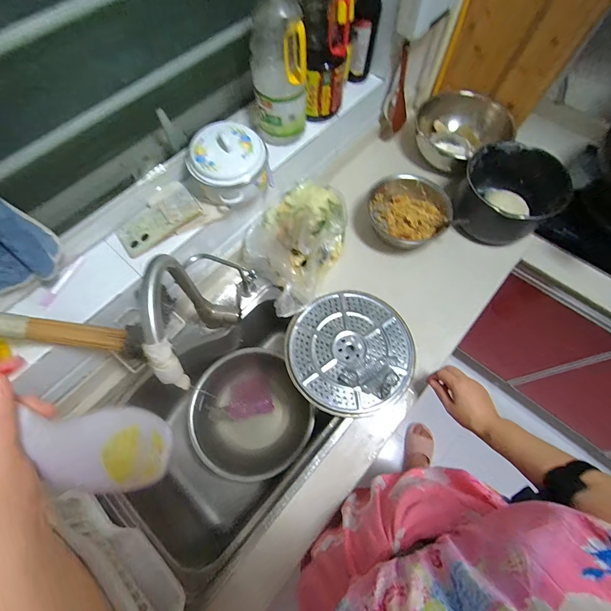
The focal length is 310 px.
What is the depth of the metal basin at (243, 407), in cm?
82.8
